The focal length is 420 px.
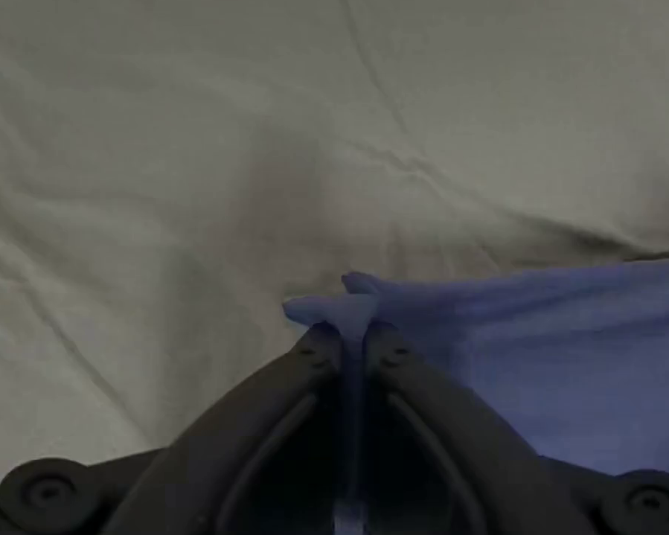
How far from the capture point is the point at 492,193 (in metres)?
0.25

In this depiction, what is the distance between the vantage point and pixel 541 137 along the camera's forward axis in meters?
0.27

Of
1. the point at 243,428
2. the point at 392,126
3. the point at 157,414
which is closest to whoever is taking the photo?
the point at 243,428

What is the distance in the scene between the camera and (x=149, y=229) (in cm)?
22.3

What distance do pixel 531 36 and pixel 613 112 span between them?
104 mm

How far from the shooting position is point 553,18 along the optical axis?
1.088 feet

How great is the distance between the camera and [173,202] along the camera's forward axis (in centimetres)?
23.0

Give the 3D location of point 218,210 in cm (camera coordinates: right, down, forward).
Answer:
(-6.5, -3.0, 23.1)

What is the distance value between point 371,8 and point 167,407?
329mm

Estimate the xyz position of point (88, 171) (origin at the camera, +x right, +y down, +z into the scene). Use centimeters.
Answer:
(-15.4, -5.1, 23.0)

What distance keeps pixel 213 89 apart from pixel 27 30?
0.21 m

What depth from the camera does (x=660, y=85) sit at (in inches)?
12.25

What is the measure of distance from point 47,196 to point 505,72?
34.3cm

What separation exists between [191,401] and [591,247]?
0.25 meters

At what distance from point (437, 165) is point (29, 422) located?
280 millimetres

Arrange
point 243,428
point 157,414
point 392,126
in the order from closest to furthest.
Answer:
point 243,428 < point 157,414 < point 392,126

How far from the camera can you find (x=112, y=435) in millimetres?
188

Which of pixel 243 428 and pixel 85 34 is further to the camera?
pixel 85 34

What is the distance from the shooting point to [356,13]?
0.30 m

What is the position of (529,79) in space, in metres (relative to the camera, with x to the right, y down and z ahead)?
(0.158, -0.144, 0.290)

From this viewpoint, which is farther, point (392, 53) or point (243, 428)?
point (392, 53)

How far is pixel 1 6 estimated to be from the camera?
0.920ft

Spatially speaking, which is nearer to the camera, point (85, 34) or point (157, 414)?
point (157, 414)
